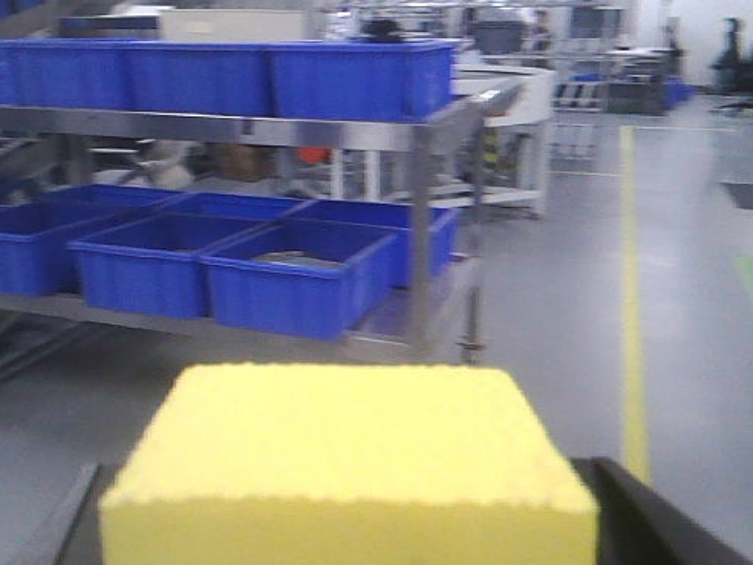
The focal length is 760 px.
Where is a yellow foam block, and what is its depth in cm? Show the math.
Position in the image: (325, 530)
Edge pixels: (103, 531), (596, 531)
Size in pixels = 596 - 103 = 493 px
Physical size ≈ 4.9 cm
Distance = focal length × physical size / size in pixels = 760 × 4.9 / 493 = 7.6 cm
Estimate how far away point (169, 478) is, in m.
0.077
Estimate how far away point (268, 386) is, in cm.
9.5
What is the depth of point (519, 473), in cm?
7.9
